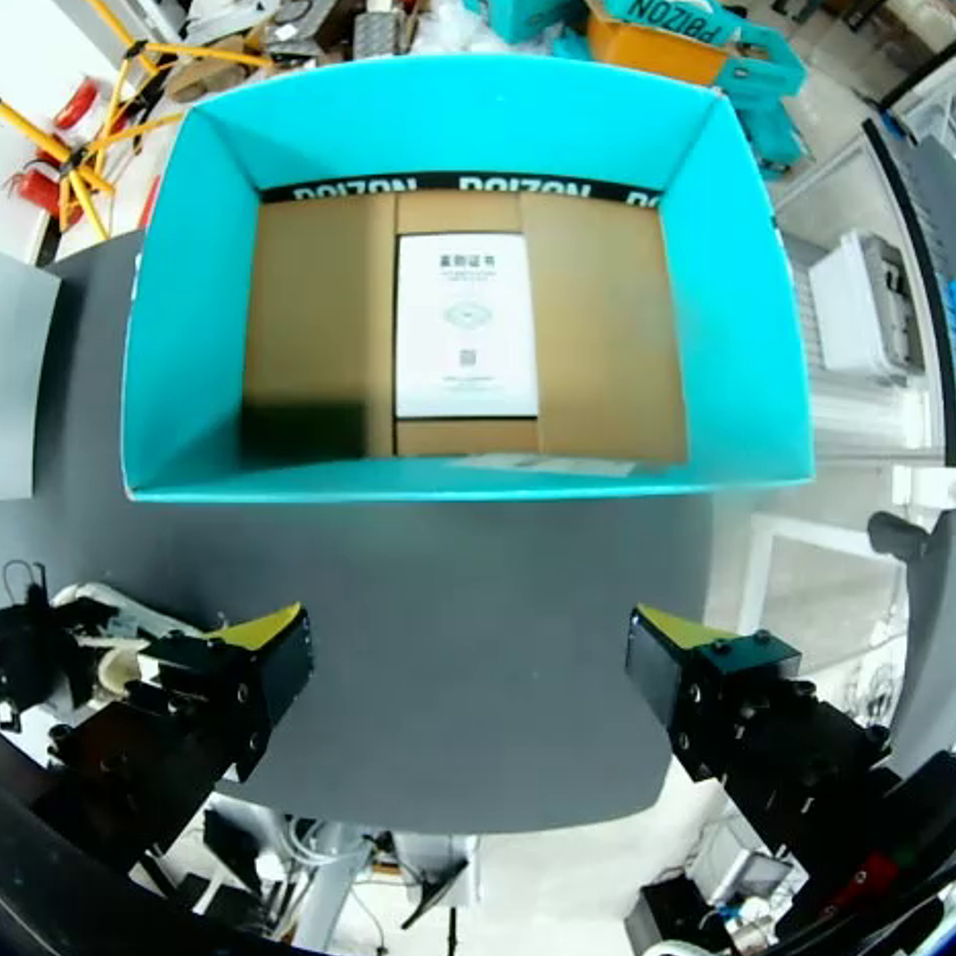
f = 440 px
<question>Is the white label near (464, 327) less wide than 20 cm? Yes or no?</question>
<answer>Yes.</answer>
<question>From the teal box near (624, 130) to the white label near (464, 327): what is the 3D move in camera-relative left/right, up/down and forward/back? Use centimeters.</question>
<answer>12.3 left / 14.4 down / 9.9 forward</answer>
